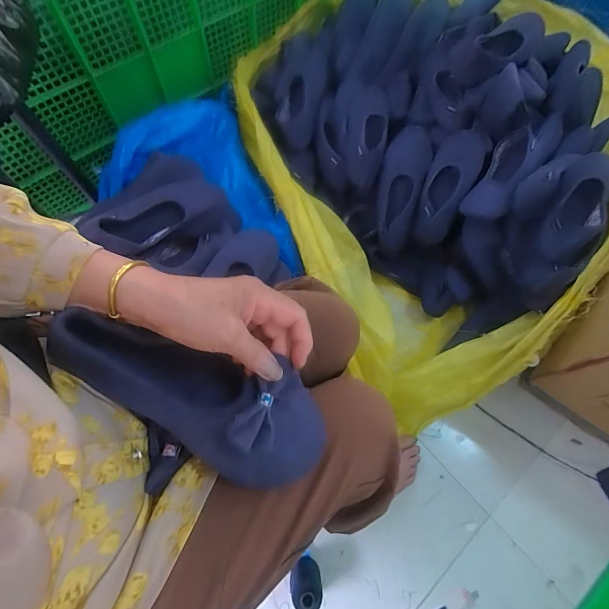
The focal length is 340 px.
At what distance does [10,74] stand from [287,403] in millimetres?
532

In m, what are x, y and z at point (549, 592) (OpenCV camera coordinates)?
(0.472, 0.553, 0.662)

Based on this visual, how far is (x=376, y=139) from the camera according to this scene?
82.0cm

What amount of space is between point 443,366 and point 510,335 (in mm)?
163

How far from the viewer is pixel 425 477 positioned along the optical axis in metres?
0.74

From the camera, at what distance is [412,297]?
2.937ft

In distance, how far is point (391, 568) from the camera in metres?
0.68

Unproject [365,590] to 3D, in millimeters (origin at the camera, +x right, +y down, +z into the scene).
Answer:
(119, 556, 669)

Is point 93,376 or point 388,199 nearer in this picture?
point 93,376

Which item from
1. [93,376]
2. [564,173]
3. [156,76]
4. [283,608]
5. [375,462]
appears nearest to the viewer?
[93,376]

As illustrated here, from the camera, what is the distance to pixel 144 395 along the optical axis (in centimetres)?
28.2

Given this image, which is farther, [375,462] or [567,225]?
[567,225]

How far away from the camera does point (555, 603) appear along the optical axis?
25.79 inches

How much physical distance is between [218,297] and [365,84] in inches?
30.95

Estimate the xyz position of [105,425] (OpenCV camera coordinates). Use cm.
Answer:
(-16.4, 10.0, 28.5)

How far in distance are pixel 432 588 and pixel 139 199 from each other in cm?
90.9

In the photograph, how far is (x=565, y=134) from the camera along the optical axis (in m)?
0.87

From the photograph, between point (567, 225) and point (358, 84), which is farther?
point (358, 84)

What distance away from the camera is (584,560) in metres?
0.67

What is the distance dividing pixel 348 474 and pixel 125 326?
236mm

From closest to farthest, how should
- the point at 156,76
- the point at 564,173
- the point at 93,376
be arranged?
the point at 93,376, the point at 564,173, the point at 156,76

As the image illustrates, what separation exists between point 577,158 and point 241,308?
864mm

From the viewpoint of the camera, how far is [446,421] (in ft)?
2.61
